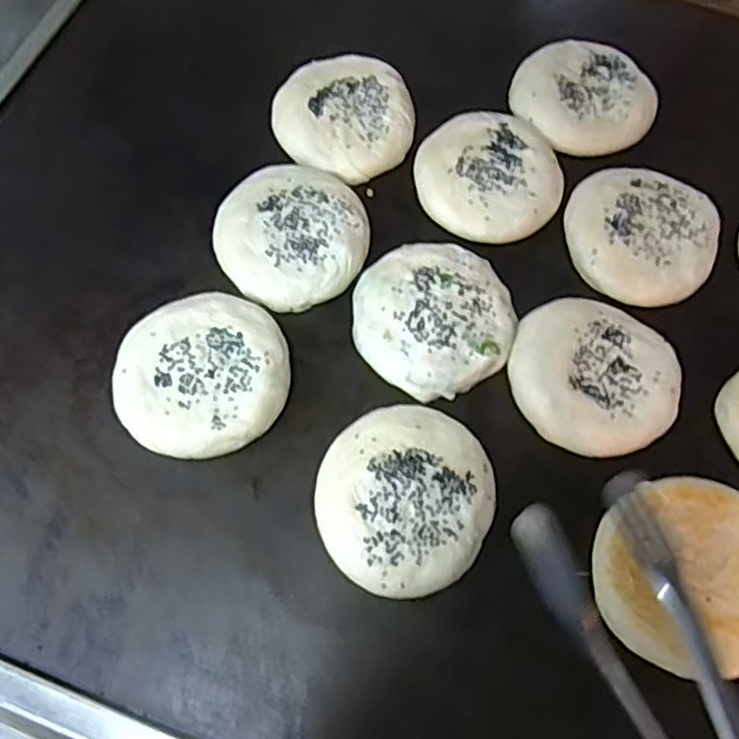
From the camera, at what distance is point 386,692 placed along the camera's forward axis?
0.417 m

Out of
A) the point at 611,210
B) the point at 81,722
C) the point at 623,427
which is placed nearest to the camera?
the point at 81,722

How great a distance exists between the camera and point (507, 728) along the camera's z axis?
408 mm

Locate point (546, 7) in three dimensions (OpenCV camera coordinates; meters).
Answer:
(0.181, -0.370, 0.679)

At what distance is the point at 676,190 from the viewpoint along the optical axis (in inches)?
21.56

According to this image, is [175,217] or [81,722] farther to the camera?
[175,217]

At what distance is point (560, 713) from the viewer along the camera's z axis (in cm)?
40.9

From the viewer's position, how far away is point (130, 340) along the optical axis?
0.483 metres

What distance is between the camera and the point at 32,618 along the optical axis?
0.429 metres

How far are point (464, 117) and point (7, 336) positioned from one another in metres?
0.407

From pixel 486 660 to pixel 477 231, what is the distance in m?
0.316

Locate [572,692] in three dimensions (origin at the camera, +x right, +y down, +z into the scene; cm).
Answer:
(12.6, 20.0, 41.2)

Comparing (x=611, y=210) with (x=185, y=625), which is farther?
(x=611, y=210)

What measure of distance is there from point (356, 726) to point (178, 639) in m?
0.126

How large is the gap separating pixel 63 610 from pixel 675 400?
0.443 m

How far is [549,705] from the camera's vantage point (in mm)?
411

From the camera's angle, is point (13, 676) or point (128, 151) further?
point (128, 151)

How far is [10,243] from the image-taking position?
0.531 meters

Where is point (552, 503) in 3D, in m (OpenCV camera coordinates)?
(0.127, 0.093, 0.462)

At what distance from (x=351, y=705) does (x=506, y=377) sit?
0.248m

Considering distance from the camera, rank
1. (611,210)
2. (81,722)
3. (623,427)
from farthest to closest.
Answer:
1. (611,210)
2. (623,427)
3. (81,722)

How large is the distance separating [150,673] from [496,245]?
39.7 centimetres

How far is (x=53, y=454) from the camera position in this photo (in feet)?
1.544
